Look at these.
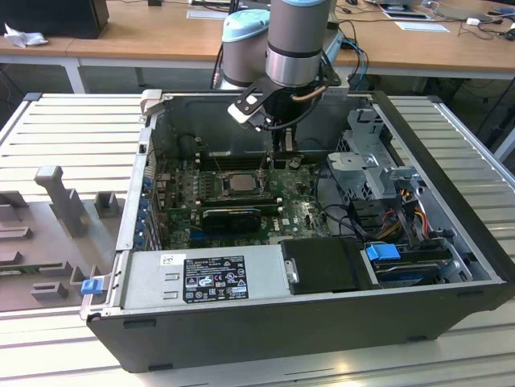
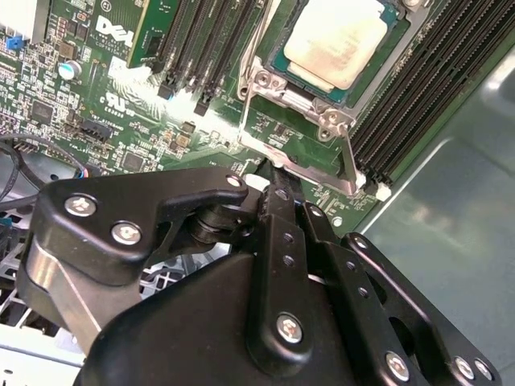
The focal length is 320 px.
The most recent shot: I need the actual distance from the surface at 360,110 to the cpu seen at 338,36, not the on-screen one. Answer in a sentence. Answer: The distance is about 46 mm.
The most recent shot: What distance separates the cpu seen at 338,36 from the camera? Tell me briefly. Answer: Approximately 162 mm.
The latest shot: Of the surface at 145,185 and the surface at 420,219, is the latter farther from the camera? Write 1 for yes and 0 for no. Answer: 1
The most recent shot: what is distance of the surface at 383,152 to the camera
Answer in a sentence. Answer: Its depth is about 202 mm.
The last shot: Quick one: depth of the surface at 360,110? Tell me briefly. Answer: Around 189 mm.
